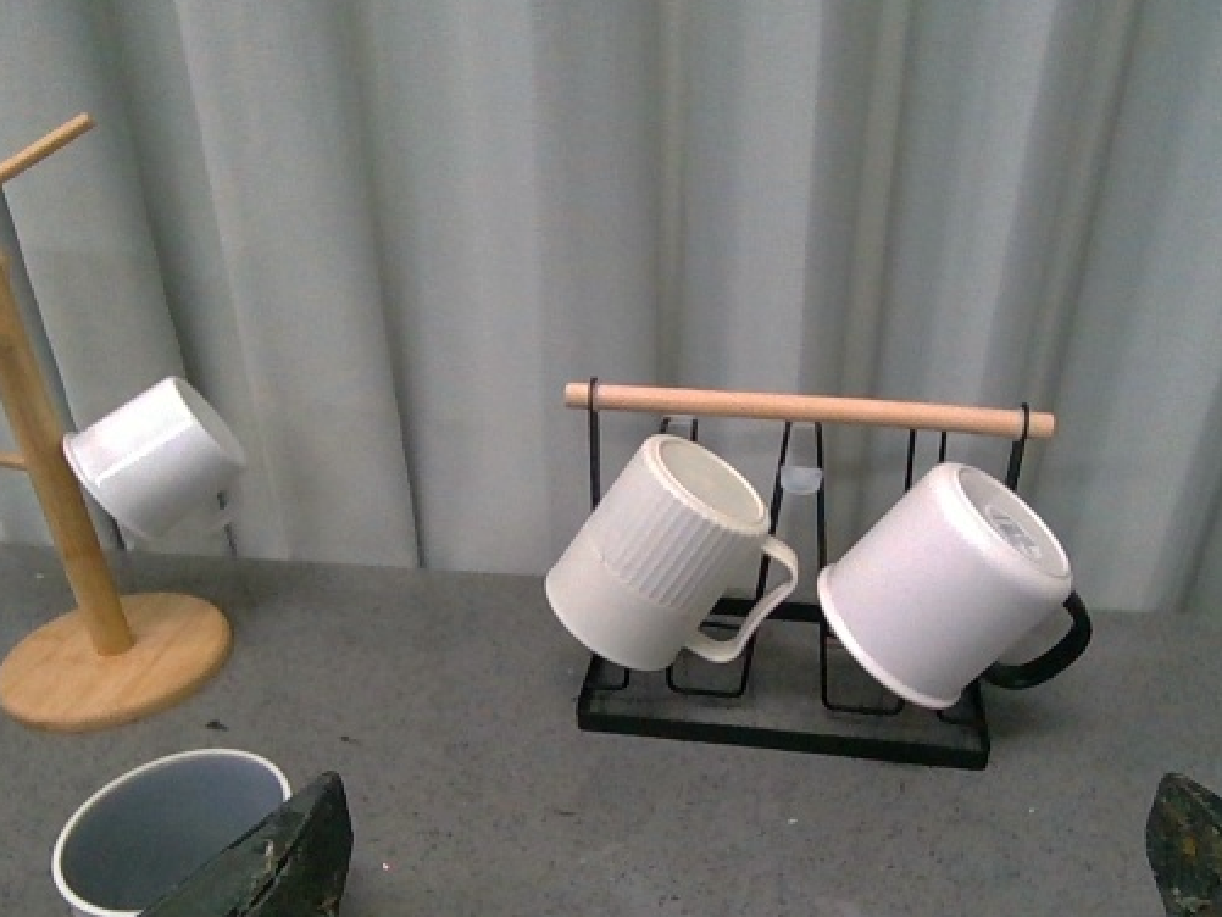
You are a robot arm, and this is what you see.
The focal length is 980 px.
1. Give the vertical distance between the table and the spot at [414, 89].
31.2 centimetres
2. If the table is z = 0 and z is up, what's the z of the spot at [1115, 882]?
0.0 centimetres
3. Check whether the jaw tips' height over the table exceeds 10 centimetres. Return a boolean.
True
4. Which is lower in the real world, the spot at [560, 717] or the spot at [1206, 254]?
The spot at [560, 717]
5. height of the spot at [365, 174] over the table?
26.7 centimetres
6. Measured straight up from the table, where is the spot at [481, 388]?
13.6 centimetres
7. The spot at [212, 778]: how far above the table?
8.5 centimetres
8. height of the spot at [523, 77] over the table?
32.0 centimetres
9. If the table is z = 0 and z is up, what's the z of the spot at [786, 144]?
28.7 centimetres
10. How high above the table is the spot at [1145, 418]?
13.0 centimetres
